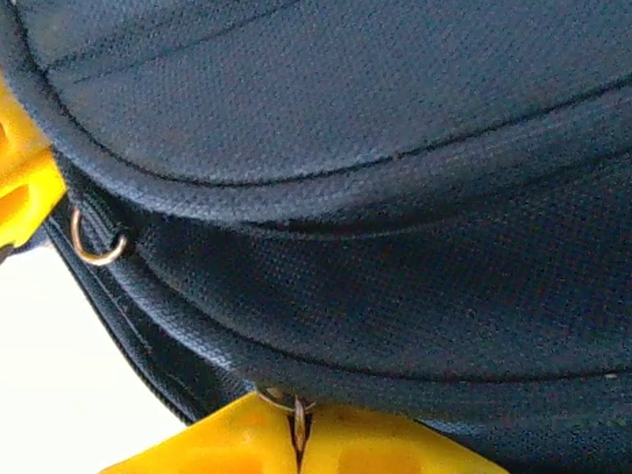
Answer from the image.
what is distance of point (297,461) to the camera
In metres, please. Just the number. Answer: 0.070
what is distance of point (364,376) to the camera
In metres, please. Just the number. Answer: 0.072
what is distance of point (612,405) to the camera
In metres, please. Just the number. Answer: 0.065
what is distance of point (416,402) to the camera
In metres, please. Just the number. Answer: 0.070
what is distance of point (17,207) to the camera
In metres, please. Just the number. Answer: 0.103
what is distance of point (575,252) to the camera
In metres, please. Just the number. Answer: 0.067
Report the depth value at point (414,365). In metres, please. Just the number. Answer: 0.071
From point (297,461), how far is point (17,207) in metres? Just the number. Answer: 0.075
